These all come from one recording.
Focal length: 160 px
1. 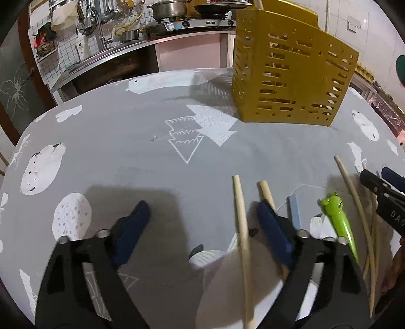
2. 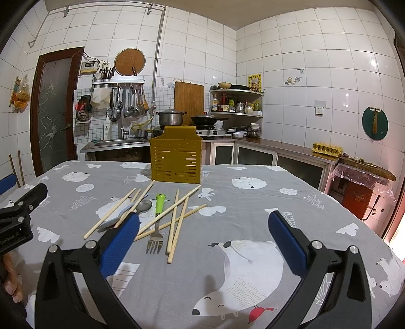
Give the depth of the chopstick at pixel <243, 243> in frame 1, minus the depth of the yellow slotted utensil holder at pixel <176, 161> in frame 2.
-35.3 centimeters
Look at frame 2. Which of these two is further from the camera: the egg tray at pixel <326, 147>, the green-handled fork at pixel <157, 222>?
the egg tray
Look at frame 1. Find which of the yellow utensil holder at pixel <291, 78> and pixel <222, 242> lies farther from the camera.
the yellow utensil holder at pixel <291, 78>
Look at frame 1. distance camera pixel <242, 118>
17.6 centimeters
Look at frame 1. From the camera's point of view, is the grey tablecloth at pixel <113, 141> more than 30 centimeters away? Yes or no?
no
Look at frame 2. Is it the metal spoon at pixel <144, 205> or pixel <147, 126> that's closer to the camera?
the metal spoon at pixel <144, 205>
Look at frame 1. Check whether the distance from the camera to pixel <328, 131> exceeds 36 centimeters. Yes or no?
no
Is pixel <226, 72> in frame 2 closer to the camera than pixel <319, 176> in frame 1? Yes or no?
no
